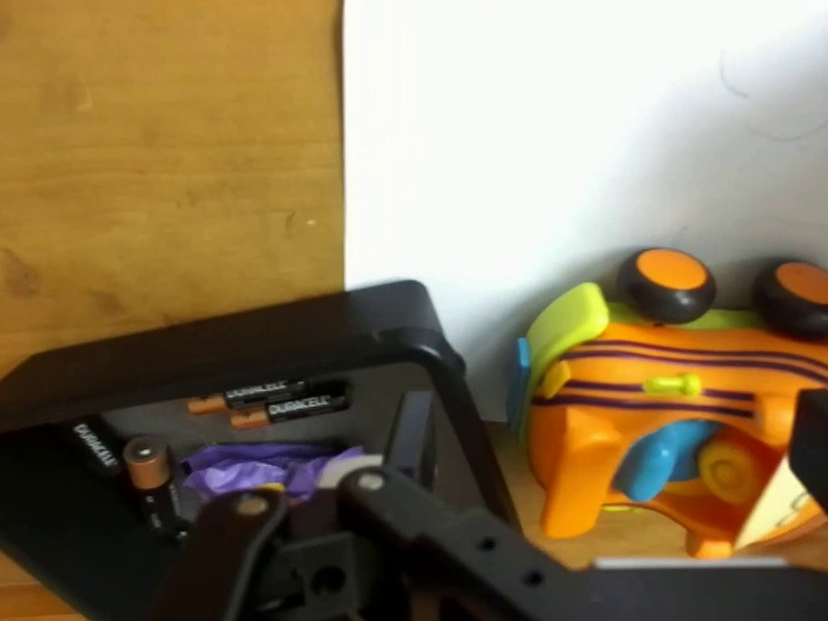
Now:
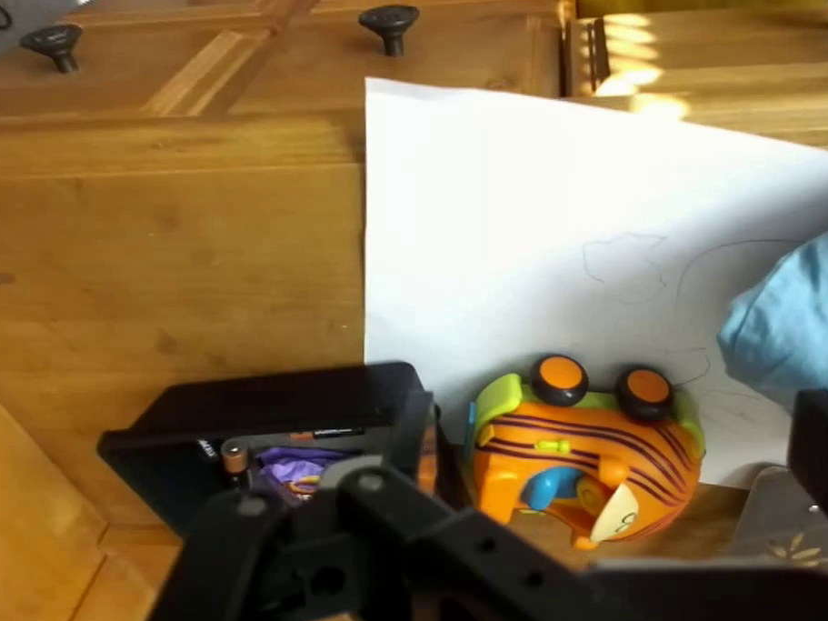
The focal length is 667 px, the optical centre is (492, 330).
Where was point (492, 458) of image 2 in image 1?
[570, 414]
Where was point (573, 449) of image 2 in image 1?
[708, 388]
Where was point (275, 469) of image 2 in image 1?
[210, 476]
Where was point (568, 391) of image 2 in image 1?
[688, 295]
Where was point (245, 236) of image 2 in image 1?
[129, 45]
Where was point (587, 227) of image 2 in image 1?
out of view
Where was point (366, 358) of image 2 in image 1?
[349, 279]
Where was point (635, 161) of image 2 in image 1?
out of view
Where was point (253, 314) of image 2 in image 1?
[157, 208]
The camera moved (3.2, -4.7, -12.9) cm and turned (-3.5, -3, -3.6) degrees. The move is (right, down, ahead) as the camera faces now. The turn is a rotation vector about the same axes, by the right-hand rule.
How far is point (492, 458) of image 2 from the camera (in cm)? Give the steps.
Match in image 1: (570, 414)
Lens distortion: small
Without the rotation = (570, 414) rotated by (3.5, 3, 3.6) degrees = (601, 379)
Parallax in x = 601 − 492 = 109 px
Pixels from centre = 601 − 492 = 109 px
Depth = (focal length × move right − pixels from centre × move ahead) / parallax = (667 × 3.2 − 109 × (-12.9)) / 109 = (2134.4 − (-1406.1)) / 109 = 3540.5 / 109 = 32.5 cm
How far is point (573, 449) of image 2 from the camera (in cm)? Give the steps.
Match in image 1: (708, 388)
Lens distortion: small
Without the rotation = (708, 388) rotated by (3.5, 3, 3.6) degrees = (743, 363)
Parallax in x = 743 − 573 = 170 px
Pixels from centre = 743 − 492 = 251 px
Depth = (focal length × move right − pixels from centre × move ahead) / parallax = (667 × 3.2 − 251 × (-12.9)) / 170 = (2134.4 − (-3237.9)) / 170 = 5372.3 / 170 = 31.6 cm
